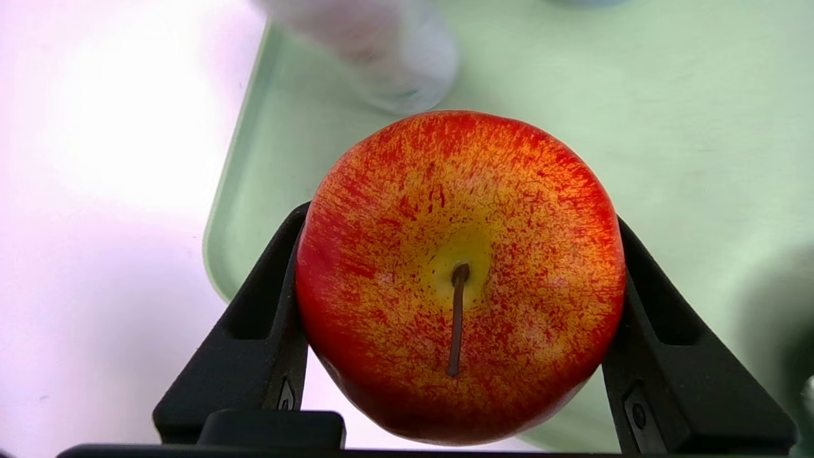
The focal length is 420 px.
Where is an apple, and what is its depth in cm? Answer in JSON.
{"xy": [461, 273], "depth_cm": 8.3}
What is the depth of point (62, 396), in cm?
25.2
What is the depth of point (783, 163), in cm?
17.8
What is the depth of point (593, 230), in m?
0.085
